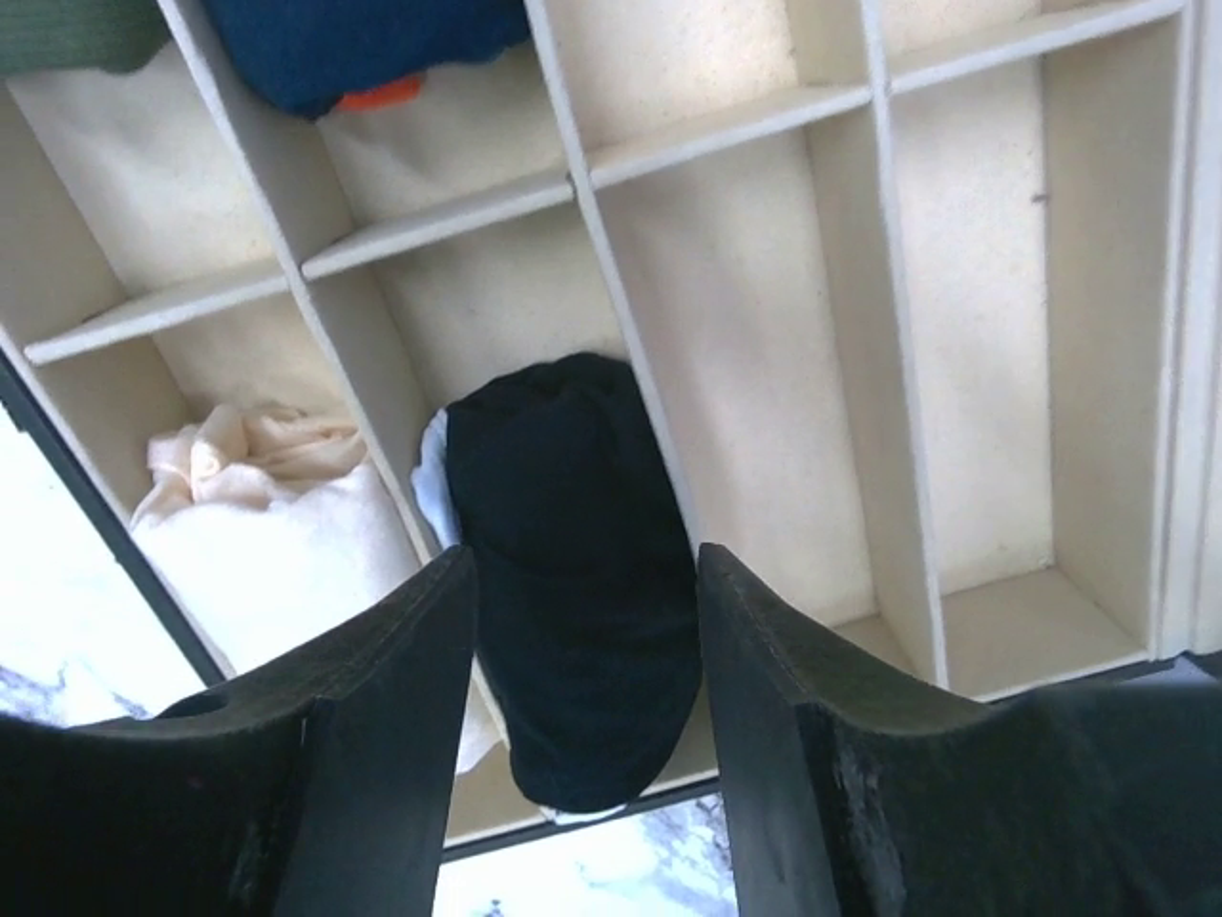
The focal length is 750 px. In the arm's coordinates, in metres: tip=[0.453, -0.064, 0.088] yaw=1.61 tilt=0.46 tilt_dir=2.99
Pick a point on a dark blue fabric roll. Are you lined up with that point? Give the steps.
Dark blue fabric roll: pixel (302, 52)
Going straight down, the gripper lands at: (579, 504)
Offset right in the picture ≈ -0.045 m
Offset up in the picture ≈ 0.091 m
Picture right, in the arm's axes = (cos(yaw), sin(yaw)) = (cos(1.61), sin(1.61)) = (-0.039, 0.999)
Picture up, in the arm's axes = (-sin(yaw), cos(yaw)) = (-0.999, -0.039)
Move = offset right × picture right + offset up × picture up = -0.045 × (-0.039, 0.999) + 0.091 × (-0.999, -0.039) = (-0.089, -0.049) m
Goal = tip + move = (0.453, -0.064) + (-0.089, -0.049) = (0.364, -0.113) m
Length of the move = √((-0.089)² + (-0.049)²) = 0.102 m
Lined up (within 0.02 m)? 0.102 ≥ 0.02, so no
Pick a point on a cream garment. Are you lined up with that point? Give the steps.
Cream garment: pixel (270, 526)
Going straight down, the gripper lands at: (579, 504)
Offset right in the picture ≈ -0.067 m
Offset up in the picture ≈ 0.002 m
Picture right, in the arm's axes = (cos(yaw), sin(yaw)) = (cos(1.61), sin(1.61)) = (-0.039, 0.999)
Picture up, in the arm's axes = (-sin(yaw), cos(yaw)) = (-0.999, -0.039)
Move = offset right × picture right + offset up × picture up = -0.067 × (-0.039, 0.999) + 0.002 × (-0.999, -0.039) = (0.001, -0.067) m
Goal = tip + move = (0.453, -0.064) + (0.001, -0.067) = (0.454, -0.131) m
Length of the move = √(0.001² + (-0.067)²) = 0.067 m
Lined up (within 0.02 m)? 0.067 ≥ 0.02, so no
